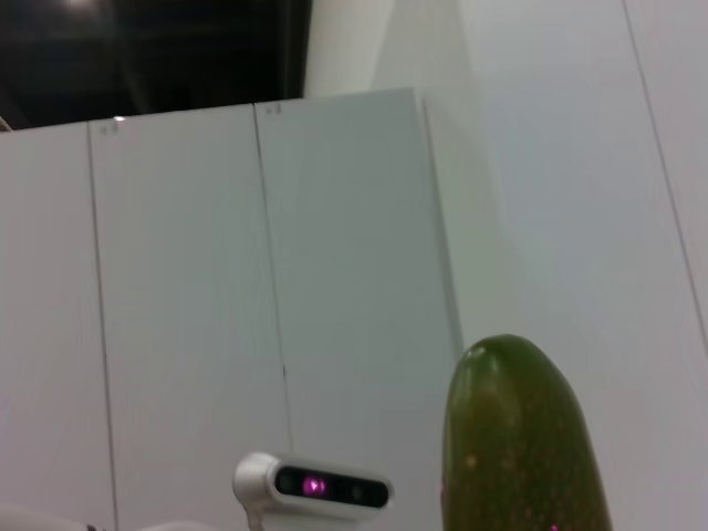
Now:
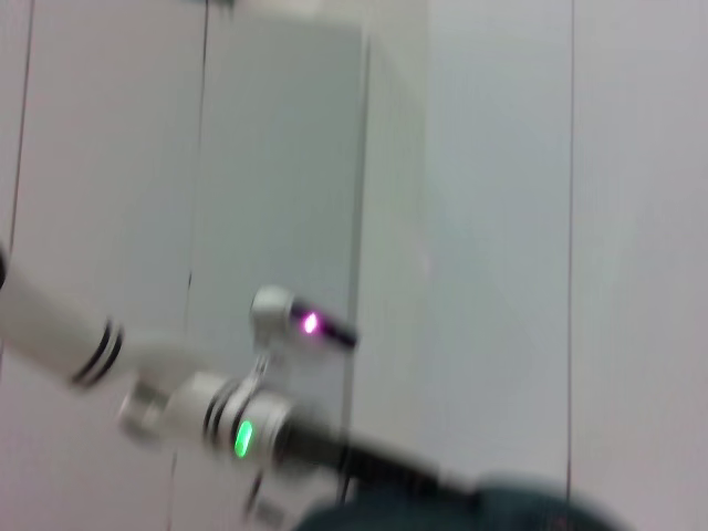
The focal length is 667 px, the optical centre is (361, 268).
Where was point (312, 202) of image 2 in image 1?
[396, 284]
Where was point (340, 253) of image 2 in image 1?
[438, 332]
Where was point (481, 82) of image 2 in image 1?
[541, 118]
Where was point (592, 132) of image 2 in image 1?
[689, 151]
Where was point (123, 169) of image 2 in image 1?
[198, 294]
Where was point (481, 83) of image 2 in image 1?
[541, 120]
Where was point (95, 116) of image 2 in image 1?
[162, 247]
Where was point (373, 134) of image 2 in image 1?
[444, 197]
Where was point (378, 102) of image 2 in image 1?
[442, 162]
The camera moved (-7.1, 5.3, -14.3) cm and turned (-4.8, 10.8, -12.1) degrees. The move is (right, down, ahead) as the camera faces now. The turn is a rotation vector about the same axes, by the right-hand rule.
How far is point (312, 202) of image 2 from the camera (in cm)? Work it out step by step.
Same point in image 1: (396, 284)
Lens distortion: small
Corrected for the turn = (396, 284) rotated by (4.8, -10.8, 12.1) degrees = (272, 222)
Parallax in x = 272 - 312 = -40 px
Pixels from centre = 272 - 361 = -89 px
Depth = (focal length * move right - pixels from centre * move ahead) / parallax = (667 * (-7.1) - (-89) * (-14.3)) / (-40) = (-4735.7 - 1272.7) / (-40) = -6008.4 / (-40) = 150.2 cm
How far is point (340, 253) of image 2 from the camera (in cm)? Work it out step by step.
Same point in image 1: (438, 332)
Lens distortion: small
Corrected for the turn = (438, 332) rotated by (4.8, -10.8, 12.1) degrees = (303, 277)
Parallax in x = 303 - 340 = -37 px
Pixels from centre = 303 - 361 = -58 px
Depth = (focal length * move right - pixels from centre * move ahead) / parallax = (667 * (-7.1) - (-58) * (-14.3)) / (-37) = (-4735.7 - 829.4) / (-37) = -5565.1 / (-37) = 150.4 cm
